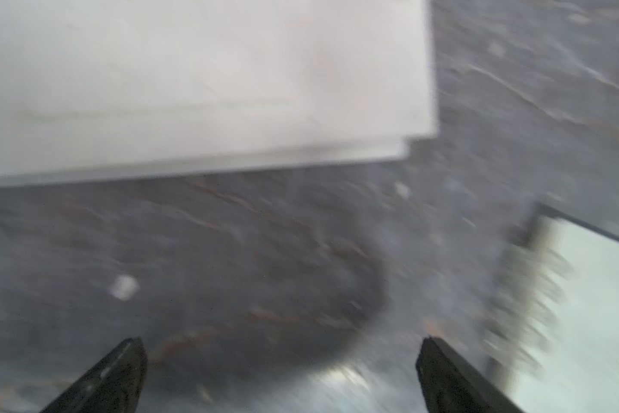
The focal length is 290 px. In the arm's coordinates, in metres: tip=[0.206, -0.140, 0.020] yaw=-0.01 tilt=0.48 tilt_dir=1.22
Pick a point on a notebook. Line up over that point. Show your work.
Notebook: pixel (586, 330)
Spot straight below the gripper: (271, 344)
Error right in the image ≈ 0.137 m
Error up in the image ≈ -0.006 m, ignoring height (the point only appears above the landing spot because of the viewpoint)
Image right, in the arm's axes = (cos(yaw), sin(yaw)) = (cos(-0.01), sin(-0.01)) = (1.000, -0.010)
Image up, in the arm's axes = (-sin(yaw), cos(yaw)) = (0.010, 1.000)
Move = error right × image right + error up × image up = 0.137 × (1.000, -0.010) + (-0.006) × (0.010, 1.000) = (0.137, -0.007) m
Target = tip + move = (0.206, -0.140) + (0.137, -0.007) = (0.343, -0.147) m
Length of the move = √(0.137² + (-0.007)²) = 0.137 m
Lined up before moving (within 0.02 m)? 0.137 ≥ 0.02, so no
